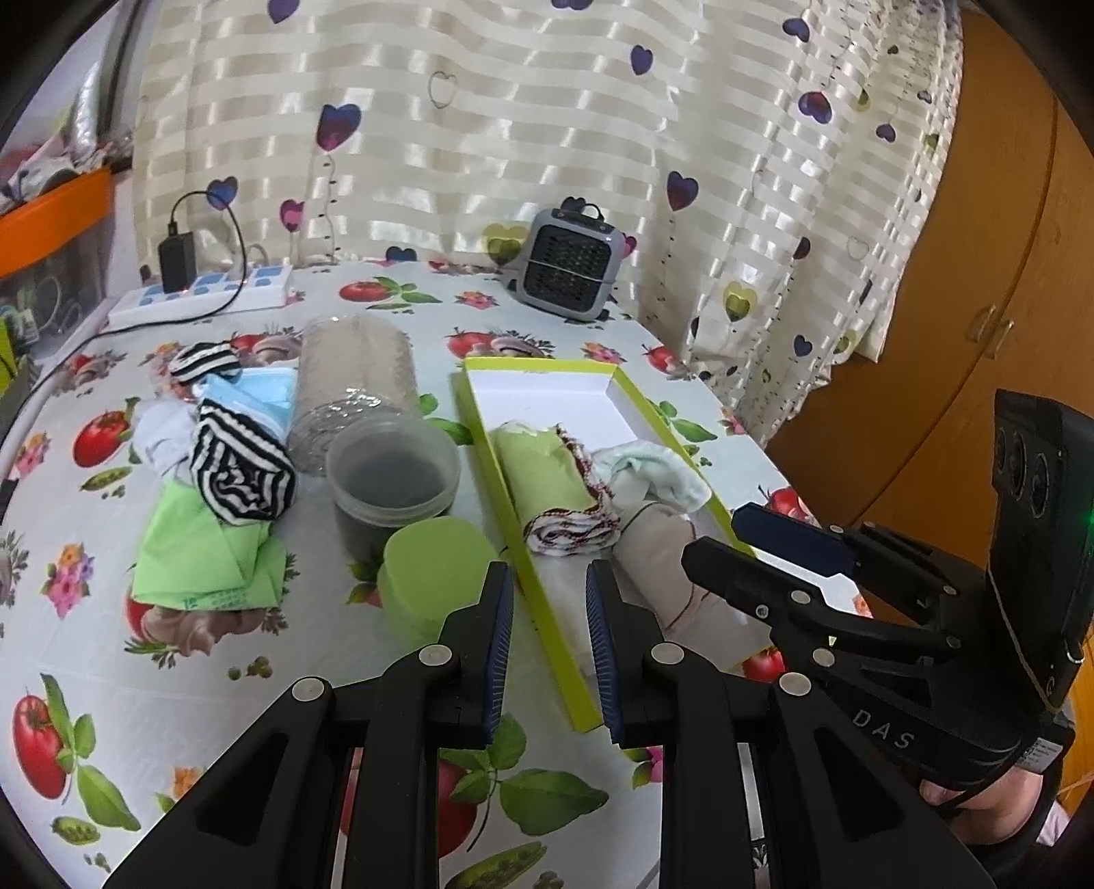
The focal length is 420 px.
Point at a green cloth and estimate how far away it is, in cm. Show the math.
Pixel: (545, 479)
Opposite edges: (506, 480), (573, 458)
Size in the image = sqrt((573 - 506)^2 + (480 - 458)^2) = 71 px
Actual size: about 4.1 cm
Depth = focal length * actual size / size in the image = 420 * 4.1 / 71 = 24.3 cm
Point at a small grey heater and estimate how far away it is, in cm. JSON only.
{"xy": [564, 269], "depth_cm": 47.7}
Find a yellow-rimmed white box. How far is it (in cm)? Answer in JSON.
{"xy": [594, 399], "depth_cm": 39.3}
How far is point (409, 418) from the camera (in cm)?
22.4
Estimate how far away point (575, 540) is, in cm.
22.3
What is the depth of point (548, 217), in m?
0.445
